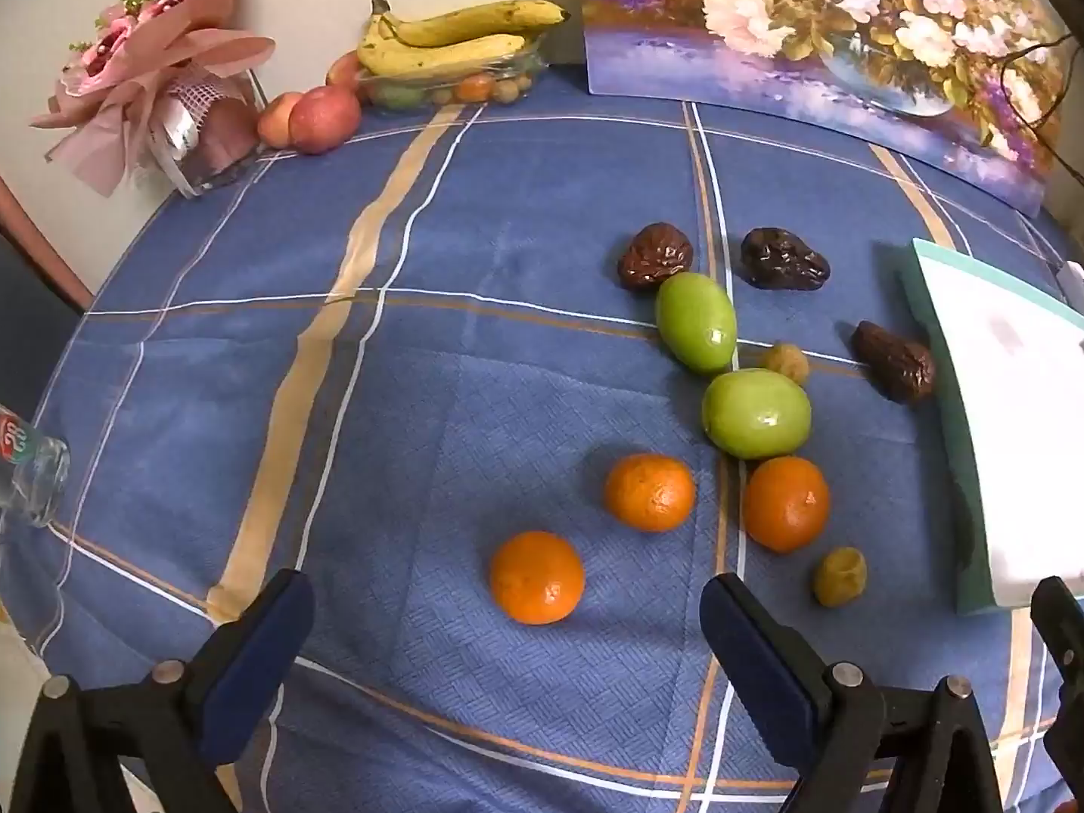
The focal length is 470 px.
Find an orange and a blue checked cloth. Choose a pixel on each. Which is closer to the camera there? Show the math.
Orange: at (535, 574), depth ~ 15.9 cm
Blue checked cloth: at (358, 366), depth ~ 24.3 cm
Depths: 15.9 < 24.3
Answer: orange
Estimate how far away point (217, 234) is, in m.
0.35
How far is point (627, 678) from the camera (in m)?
0.16
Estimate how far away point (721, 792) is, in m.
0.13
